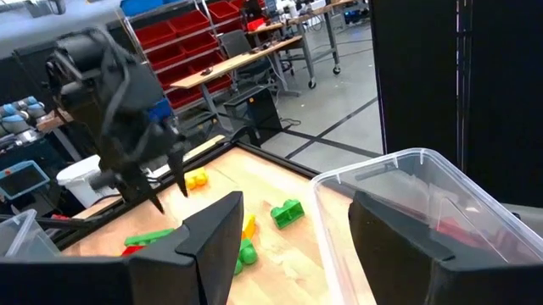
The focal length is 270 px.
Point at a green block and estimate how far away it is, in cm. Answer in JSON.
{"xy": [285, 214], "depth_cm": 56.1}
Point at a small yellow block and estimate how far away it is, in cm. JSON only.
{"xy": [248, 232], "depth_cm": 56.1}
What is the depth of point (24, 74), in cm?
359.8
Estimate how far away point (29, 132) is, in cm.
220.9
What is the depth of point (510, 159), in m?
1.203
